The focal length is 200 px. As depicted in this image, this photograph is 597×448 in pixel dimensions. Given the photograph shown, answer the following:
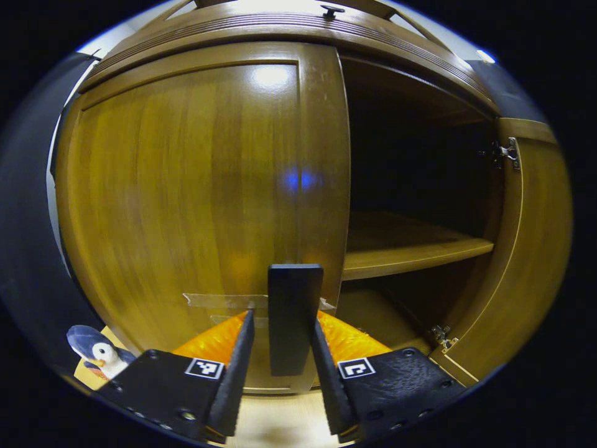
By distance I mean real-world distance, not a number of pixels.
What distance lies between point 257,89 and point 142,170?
0.10m

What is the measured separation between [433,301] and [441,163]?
0.30 metres

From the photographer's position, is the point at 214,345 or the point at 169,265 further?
the point at 169,265

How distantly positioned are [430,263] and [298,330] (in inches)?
5.36

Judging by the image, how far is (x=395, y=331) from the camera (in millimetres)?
342

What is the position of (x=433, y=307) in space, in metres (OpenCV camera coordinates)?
(0.276, 0.188, 0.302)

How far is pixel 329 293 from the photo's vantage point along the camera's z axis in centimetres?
14.7

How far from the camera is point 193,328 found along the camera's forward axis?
0.15 meters

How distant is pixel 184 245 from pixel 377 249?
17.1cm

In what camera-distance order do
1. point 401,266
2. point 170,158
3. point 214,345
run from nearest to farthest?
1. point 214,345
2. point 170,158
3. point 401,266

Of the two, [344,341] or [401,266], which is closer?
[344,341]

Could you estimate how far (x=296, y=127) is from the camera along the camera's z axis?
0.11m

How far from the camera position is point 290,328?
0.372 feet

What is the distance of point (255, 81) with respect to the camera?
96mm

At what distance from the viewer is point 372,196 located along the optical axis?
45.7 cm

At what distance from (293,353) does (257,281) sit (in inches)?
2.82

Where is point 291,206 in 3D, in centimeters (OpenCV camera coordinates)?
(-0.4, -1.3, 12.9)

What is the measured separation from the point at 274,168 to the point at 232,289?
107 mm

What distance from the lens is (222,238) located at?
129 mm

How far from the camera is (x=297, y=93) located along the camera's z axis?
10.4 centimetres

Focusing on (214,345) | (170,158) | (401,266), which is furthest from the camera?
(401,266)

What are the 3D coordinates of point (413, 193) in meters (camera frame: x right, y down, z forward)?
(0.245, -0.073, 0.367)
